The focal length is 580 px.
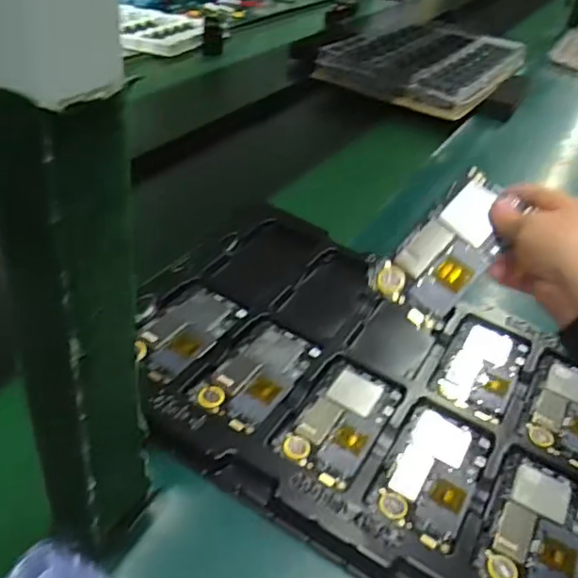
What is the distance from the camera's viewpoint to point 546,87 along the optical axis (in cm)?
139.5

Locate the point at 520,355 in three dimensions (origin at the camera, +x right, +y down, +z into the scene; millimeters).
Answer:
(231, 66, 583)

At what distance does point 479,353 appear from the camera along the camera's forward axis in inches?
22.81

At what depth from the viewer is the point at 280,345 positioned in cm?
54.5

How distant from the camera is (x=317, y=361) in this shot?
0.537 m

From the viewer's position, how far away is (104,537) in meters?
0.361

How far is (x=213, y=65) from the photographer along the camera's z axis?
4.265 feet

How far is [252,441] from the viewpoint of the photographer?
45.5 cm

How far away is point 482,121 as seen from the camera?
3.667 feet

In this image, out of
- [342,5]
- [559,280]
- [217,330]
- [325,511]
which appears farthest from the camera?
[342,5]

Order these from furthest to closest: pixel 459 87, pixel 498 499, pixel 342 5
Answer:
pixel 342 5
pixel 459 87
pixel 498 499

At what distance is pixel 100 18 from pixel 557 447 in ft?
1.571

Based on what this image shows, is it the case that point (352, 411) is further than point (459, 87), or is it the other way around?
point (459, 87)

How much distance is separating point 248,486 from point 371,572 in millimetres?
104

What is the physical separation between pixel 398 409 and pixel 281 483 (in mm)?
133

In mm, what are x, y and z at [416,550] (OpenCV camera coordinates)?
(88, 181, 404)

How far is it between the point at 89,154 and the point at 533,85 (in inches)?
55.06

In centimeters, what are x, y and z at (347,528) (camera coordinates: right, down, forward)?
(4.1, 16.6, 40.4)

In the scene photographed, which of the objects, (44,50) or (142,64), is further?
(142,64)

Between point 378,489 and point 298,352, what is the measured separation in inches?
5.92

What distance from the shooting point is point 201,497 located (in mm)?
417

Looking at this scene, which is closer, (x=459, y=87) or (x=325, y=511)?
(x=325, y=511)

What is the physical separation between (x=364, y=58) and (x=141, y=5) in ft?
2.632
